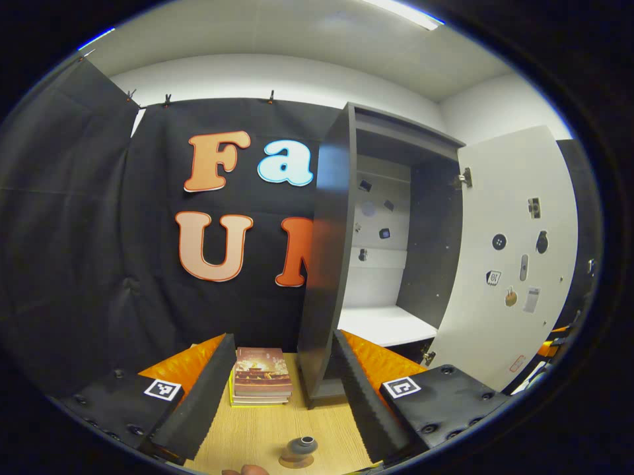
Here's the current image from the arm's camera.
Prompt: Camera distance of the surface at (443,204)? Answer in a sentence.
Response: The camera sees the surface at (443,204) at a depth of 59.4 cm.

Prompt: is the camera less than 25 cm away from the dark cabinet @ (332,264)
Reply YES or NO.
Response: NO.

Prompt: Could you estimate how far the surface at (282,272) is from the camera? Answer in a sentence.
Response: The image puts the surface at (282,272) at a depth of 84.7 cm.

